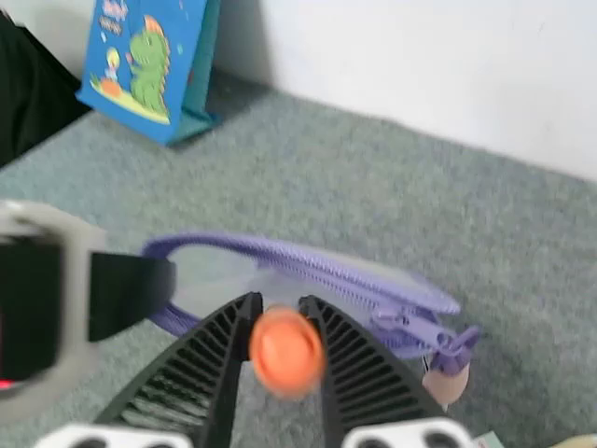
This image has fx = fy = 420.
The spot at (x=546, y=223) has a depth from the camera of 36 cm.
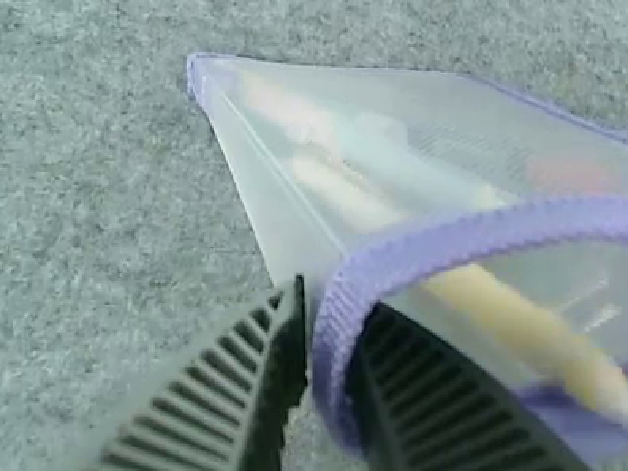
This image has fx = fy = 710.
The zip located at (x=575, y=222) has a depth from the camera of 11 cm.
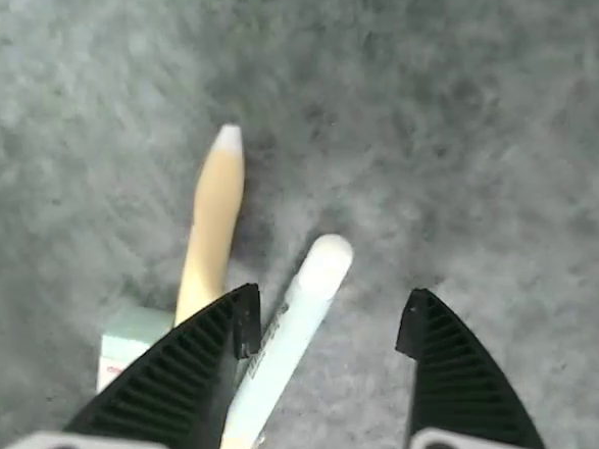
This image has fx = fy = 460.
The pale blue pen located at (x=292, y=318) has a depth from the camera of 12 cm.
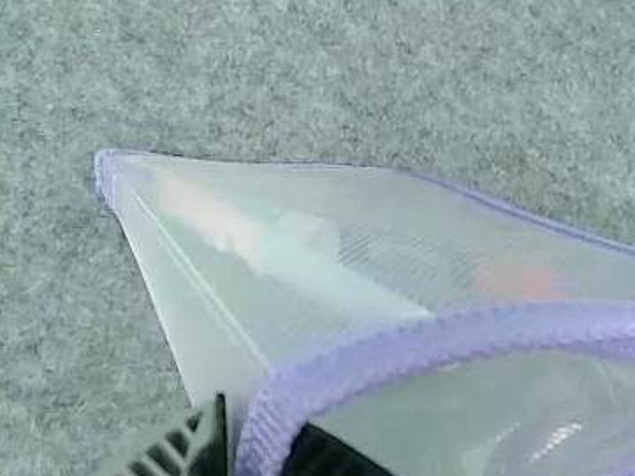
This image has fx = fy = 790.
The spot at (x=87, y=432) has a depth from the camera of 27 cm.
